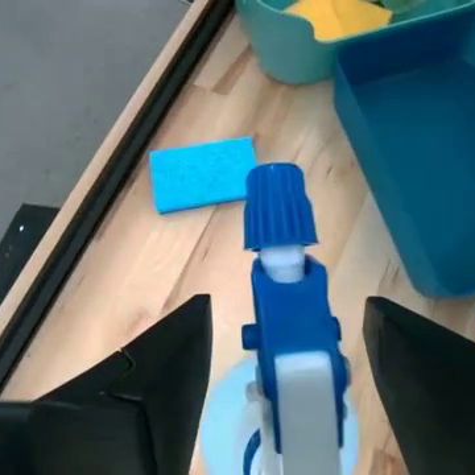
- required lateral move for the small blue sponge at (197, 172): left
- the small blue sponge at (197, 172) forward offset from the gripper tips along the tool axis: 323 millimeters
